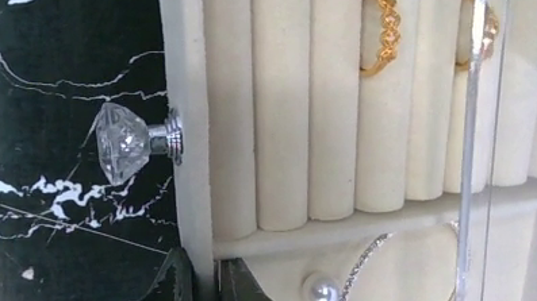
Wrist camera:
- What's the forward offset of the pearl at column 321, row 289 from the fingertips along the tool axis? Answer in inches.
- I'd say 0.9 inches.
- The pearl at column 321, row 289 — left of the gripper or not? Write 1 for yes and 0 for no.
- 0
